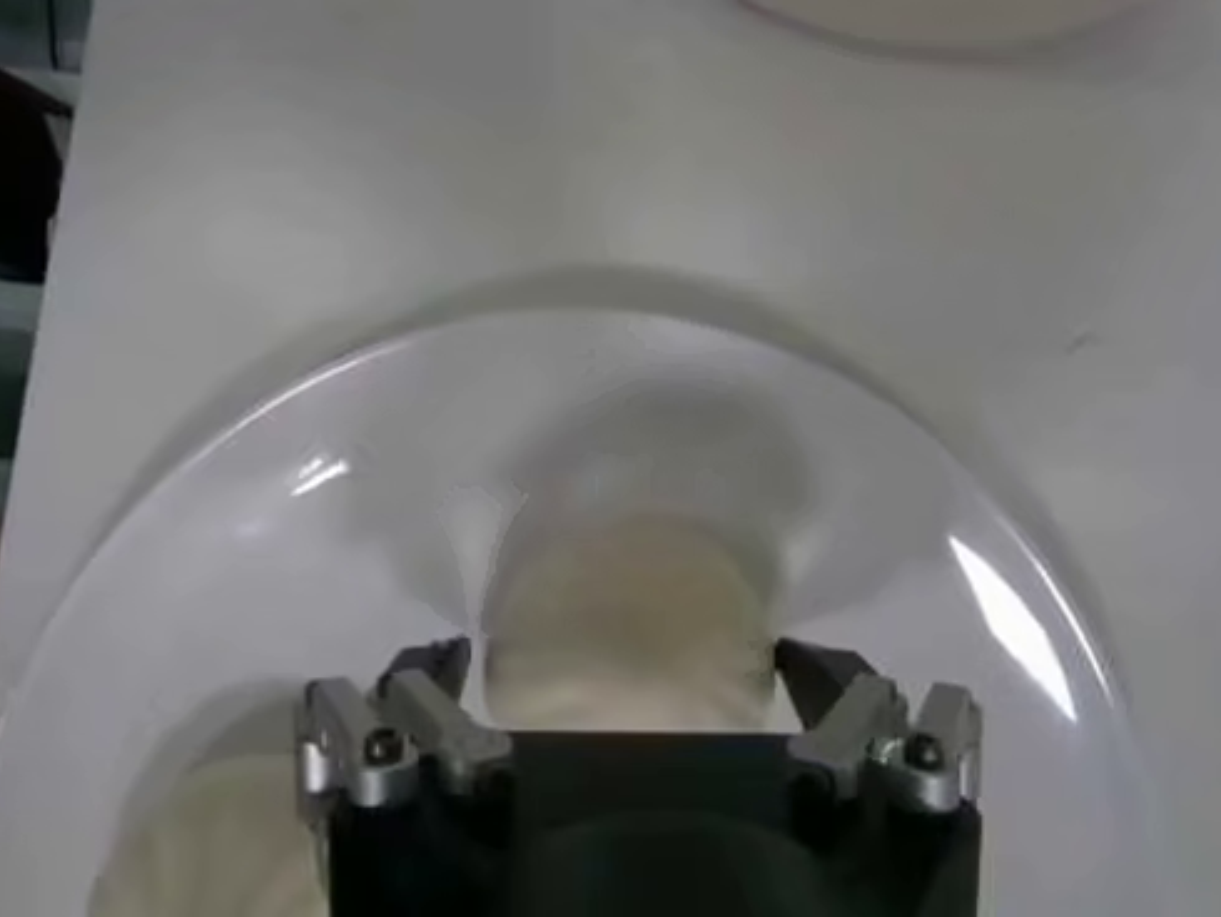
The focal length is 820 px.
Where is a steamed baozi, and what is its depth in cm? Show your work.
Position in the image: (624, 624)
Edges: (489, 622), (768, 622)
Size in pixels = 768 − 489 = 279 px
Physical size ≈ 8.1 cm
Distance = focal length × physical size / size in pixels = 820 × 8.1 / 279 = 23.8 cm
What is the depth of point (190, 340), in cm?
25.8
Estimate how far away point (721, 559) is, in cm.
24.1
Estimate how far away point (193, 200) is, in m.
0.264
